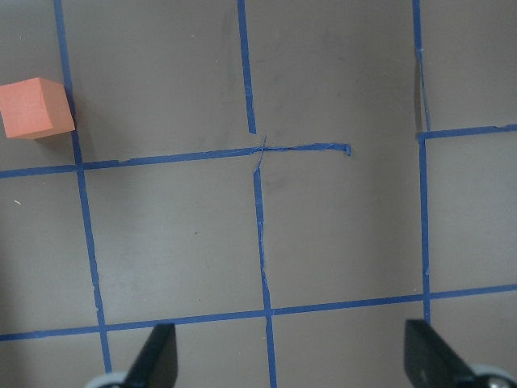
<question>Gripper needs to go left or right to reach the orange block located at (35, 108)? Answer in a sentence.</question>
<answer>In this image, the orange block located at (35, 108) sits on the gripper's left.</answer>
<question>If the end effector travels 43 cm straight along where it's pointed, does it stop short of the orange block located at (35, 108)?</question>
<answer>No</answer>
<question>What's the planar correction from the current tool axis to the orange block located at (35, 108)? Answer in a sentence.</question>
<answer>In the gripper's own frame, pointing the fingers straight at the orange block located at (35, 108) calls for a shift of 28.6 cm left and 13.1 cm up.</answer>
